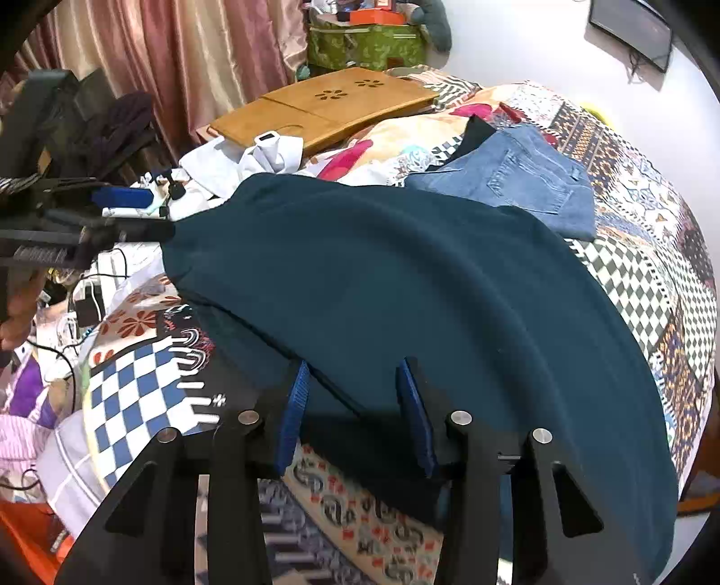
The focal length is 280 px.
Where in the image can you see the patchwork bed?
[639,279]

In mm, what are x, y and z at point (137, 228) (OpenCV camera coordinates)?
(-117, -38, 114)

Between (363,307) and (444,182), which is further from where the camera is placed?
(444,182)

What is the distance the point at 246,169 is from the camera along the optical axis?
397 millimetres

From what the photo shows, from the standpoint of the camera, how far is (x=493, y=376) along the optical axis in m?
0.12

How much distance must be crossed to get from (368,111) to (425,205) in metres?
0.44

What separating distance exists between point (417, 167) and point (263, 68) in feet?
4.61

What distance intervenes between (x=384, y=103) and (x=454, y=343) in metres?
0.61

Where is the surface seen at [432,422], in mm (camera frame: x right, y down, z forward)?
(23, 36, 74)

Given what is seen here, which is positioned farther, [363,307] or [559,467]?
[363,307]

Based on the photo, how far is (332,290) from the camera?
0.494ft

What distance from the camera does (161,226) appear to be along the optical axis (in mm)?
129

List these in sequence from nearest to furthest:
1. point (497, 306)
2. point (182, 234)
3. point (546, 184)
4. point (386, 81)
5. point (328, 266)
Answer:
1. point (497, 306)
2. point (328, 266)
3. point (182, 234)
4. point (546, 184)
5. point (386, 81)

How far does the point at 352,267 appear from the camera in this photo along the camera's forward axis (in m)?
0.16

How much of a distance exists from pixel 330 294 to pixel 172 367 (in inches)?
3.78

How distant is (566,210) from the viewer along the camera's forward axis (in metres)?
0.26

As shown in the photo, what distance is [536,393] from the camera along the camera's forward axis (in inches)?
4.22

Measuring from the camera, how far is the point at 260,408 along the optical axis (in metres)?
0.08
